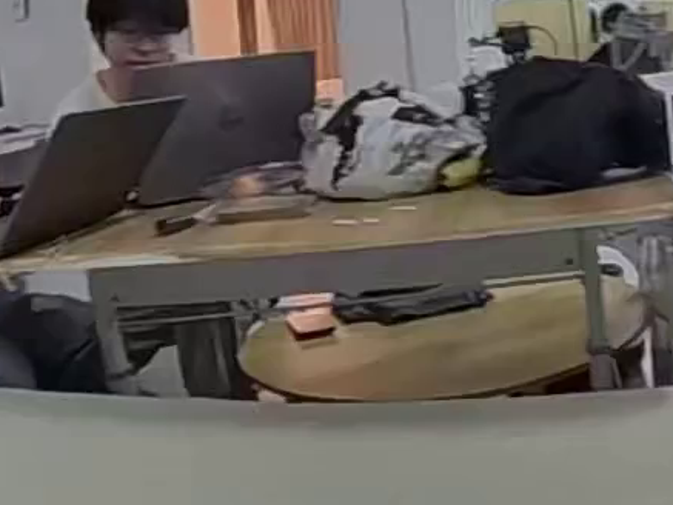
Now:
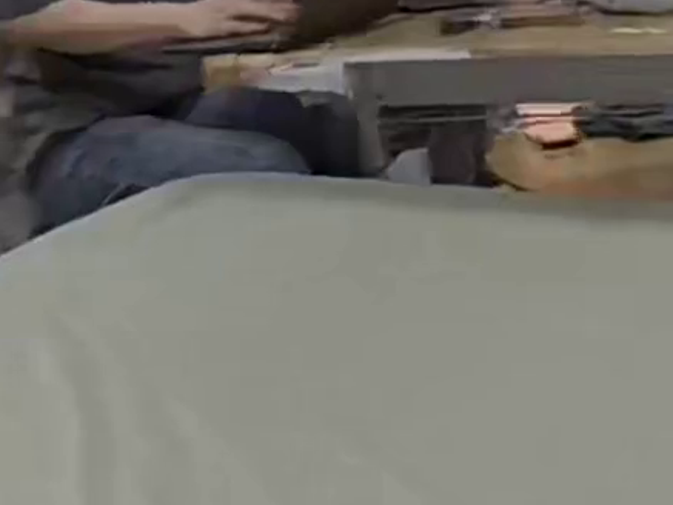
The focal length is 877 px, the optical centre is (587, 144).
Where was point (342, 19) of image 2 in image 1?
[63, 221]
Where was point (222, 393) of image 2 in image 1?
out of view
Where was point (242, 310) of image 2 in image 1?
out of view
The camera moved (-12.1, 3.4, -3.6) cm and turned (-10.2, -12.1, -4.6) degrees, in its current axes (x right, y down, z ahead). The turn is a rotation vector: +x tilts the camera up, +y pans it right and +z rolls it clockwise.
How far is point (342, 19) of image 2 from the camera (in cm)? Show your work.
Match in image 1: (63, 221)
Lens distortion: too large to triangulate
Depth ≈ 117.8 cm
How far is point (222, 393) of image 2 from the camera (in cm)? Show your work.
Match in image 1: out of view, so can't triangulate
Depth ≈ 57.1 cm
